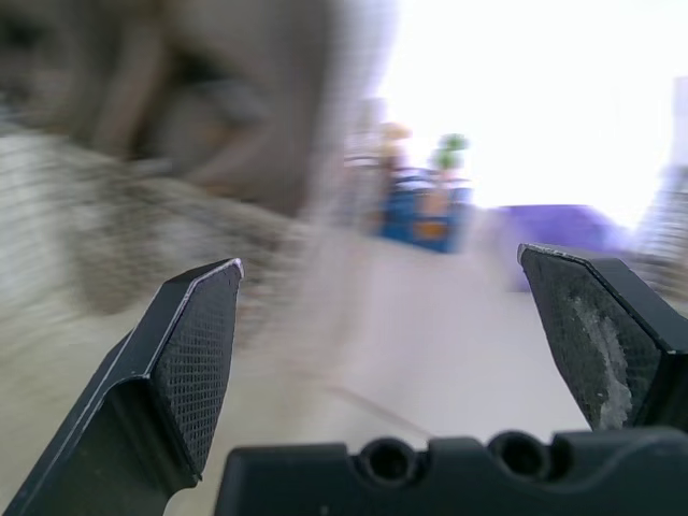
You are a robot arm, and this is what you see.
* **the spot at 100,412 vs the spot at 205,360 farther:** spot at 205,360
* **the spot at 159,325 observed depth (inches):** 2.7
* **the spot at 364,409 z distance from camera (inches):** 13.1
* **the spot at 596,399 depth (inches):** 2.9
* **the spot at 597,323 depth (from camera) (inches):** 2.9
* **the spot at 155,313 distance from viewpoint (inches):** 2.8
